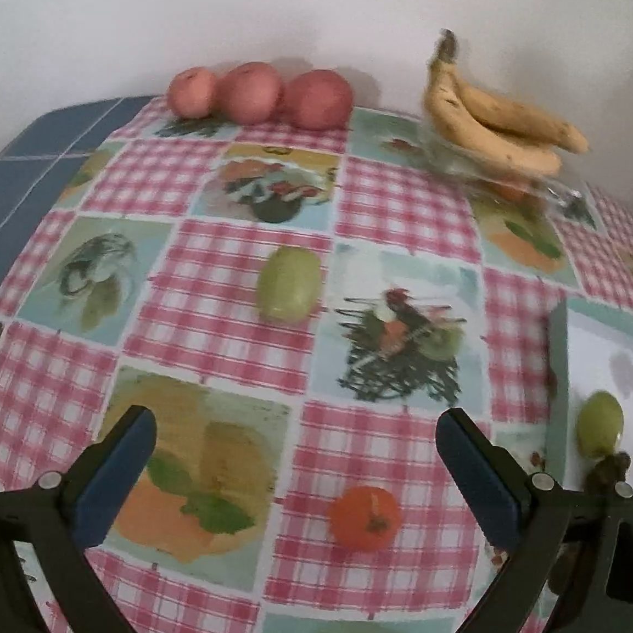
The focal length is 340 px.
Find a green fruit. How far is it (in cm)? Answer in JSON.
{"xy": [288, 283], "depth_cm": 20.1}
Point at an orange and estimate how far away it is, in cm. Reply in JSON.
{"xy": [364, 519], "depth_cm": 13.5}
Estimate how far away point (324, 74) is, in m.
0.31
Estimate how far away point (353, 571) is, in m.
0.14
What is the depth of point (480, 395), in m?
0.20
